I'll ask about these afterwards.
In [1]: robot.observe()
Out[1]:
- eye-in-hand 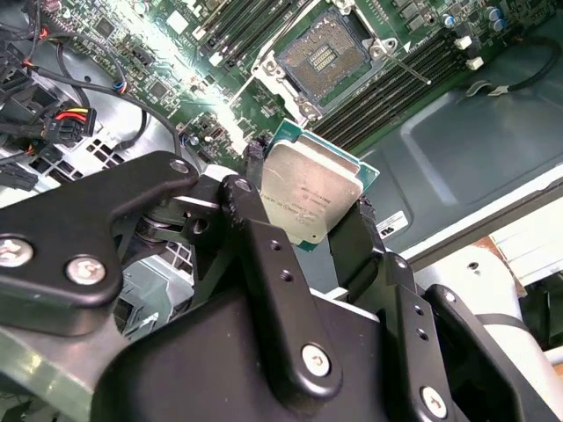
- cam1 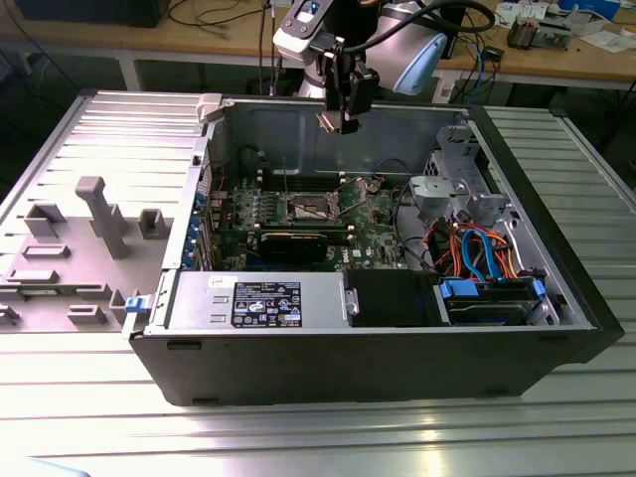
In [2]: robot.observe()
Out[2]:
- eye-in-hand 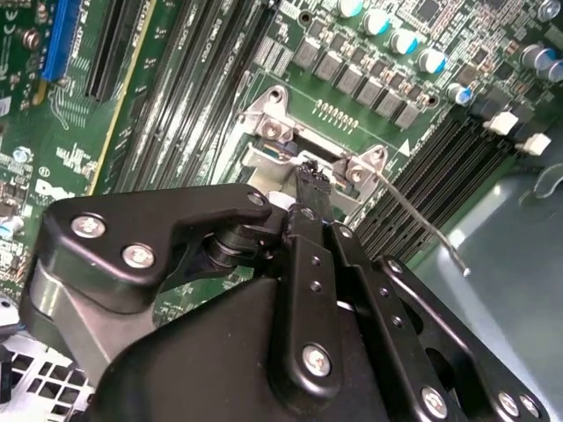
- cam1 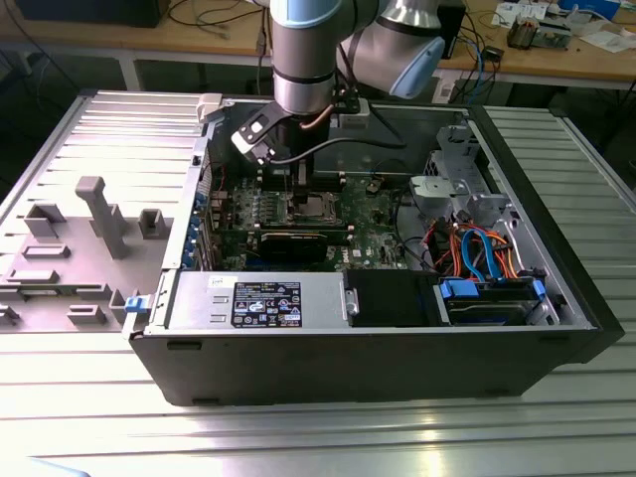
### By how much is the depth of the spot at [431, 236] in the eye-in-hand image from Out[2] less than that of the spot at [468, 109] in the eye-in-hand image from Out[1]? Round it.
8 cm.

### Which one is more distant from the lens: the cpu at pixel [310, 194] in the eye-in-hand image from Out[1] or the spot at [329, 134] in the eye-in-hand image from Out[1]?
The spot at [329, 134] in the eye-in-hand image from Out[1].

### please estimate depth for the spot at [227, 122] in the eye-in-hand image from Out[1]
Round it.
31 cm.

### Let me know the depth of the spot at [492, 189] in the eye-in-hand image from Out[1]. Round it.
20 cm.

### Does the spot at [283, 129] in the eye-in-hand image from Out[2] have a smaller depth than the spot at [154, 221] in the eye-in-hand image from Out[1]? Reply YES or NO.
NO.

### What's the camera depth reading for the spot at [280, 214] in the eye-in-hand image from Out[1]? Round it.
15 cm.

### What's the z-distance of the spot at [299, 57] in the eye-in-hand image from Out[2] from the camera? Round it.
14 cm.

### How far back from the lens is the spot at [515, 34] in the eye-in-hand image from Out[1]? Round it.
27 cm.

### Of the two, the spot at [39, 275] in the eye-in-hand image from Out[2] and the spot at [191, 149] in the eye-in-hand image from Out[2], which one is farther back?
The spot at [191, 149] in the eye-in-hand image from Out[2].

